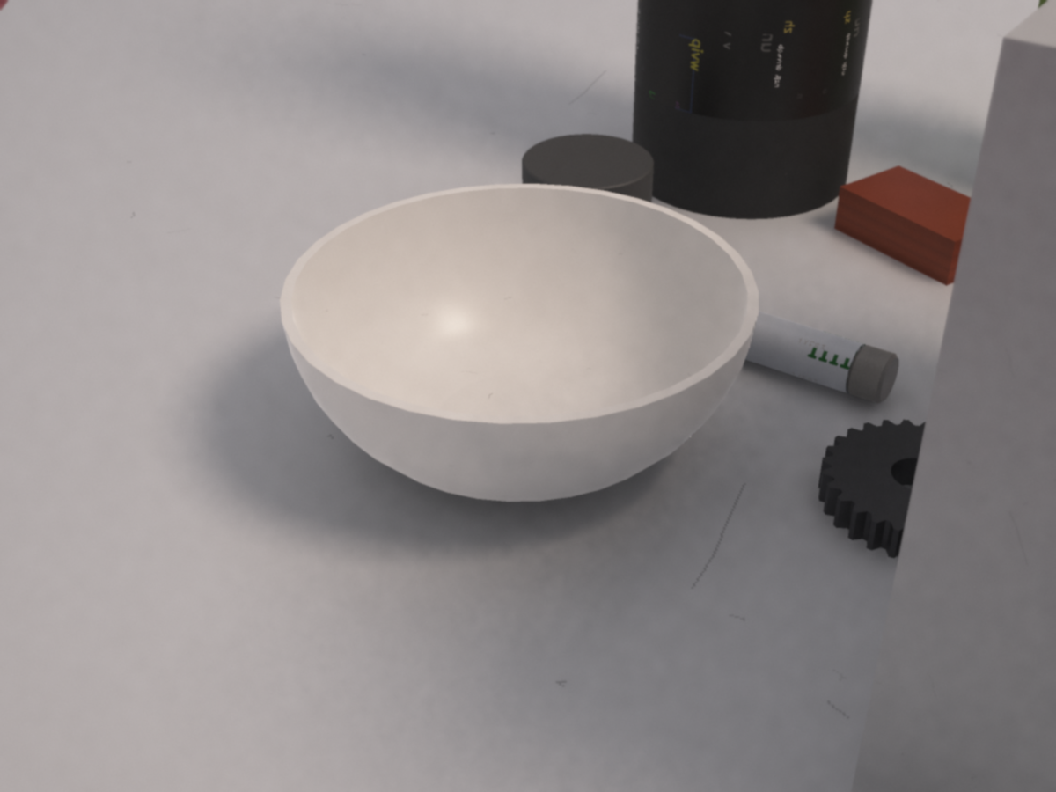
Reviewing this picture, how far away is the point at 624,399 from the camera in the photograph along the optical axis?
0.400 metres

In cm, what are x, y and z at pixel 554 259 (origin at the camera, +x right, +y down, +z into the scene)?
(0.9, -4.4, 42.5)

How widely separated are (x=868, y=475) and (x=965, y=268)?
0.169 m

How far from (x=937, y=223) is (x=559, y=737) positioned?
258 millimetres

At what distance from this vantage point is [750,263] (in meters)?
0.480

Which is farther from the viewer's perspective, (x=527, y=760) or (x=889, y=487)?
(x=889, y=487)

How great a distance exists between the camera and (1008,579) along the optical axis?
22.1cm

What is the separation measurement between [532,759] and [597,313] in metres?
0.167

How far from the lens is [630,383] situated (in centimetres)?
40.5

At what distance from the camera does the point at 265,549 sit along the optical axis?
1.153 ft

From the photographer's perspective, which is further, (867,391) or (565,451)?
(867,391)

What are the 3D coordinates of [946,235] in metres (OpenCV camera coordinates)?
(0.145, -0.056, 0.460)

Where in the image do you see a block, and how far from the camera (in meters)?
(906, 220), 0.471 meters

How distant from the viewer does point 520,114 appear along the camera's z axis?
1.955ft

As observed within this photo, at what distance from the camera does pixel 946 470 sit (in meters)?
0.218

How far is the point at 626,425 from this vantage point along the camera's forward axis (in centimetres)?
32.0

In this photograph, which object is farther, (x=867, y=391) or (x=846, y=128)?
(x=846, y=128)

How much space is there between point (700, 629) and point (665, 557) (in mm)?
28
